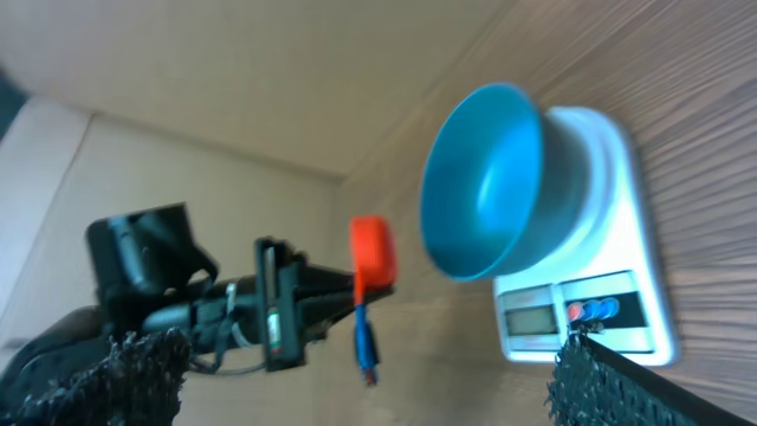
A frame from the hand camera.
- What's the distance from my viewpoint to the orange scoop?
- 291 mm
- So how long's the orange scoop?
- 55 mm
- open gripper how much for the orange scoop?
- 31 mm
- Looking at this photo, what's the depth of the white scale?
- 289 mm
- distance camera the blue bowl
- 380 mm
